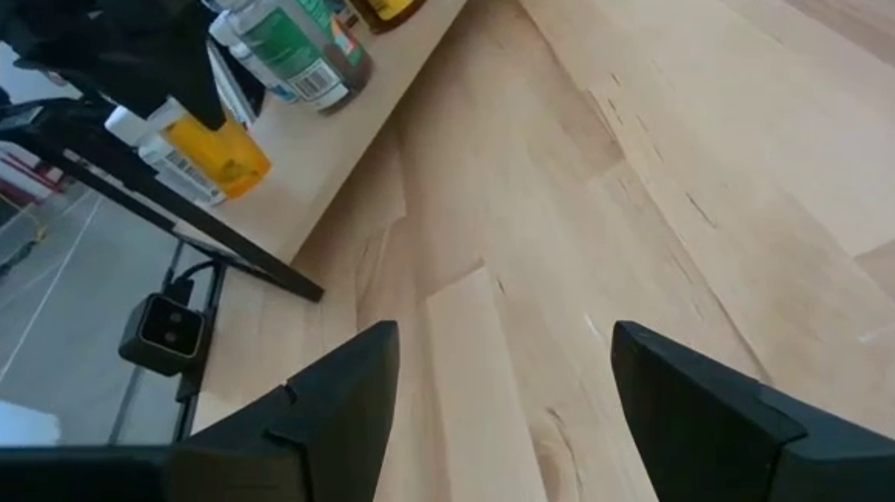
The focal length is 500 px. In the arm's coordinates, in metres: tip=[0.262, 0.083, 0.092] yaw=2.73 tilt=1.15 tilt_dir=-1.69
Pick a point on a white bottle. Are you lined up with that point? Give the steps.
White bottle: at (182, 176)
Spot straight below the gripper: (654, 468)
Offset right in the image ≈ -0.283 m
Offset up in the image ≈ 0.243 m
Image right, in the arm's axes = (cos(yaw), sin(yaw)) = (cos(2.73), sin(2.73)) = (-0.916, 0.400)
Image up, in the arm's axes = (-sin(yaw), cos(yaw)) = (-0.400, -0.916)
Move = offset right * image right + offset up * image up = -0.283 * (-0.916, 0.400) + 0.243 * (-0.400, -0.916) = (0.162, -0.336) m
Goal = tip + move = (0.262, 0.083) + (0.162, -0.336) = (0.424, -0.253) m
Length of the move = sqrt(0.162^2 + (-0.336)^2) = 0.373 m
Lined up (within 0.02 m)? 0.373 >= 0.02, so no
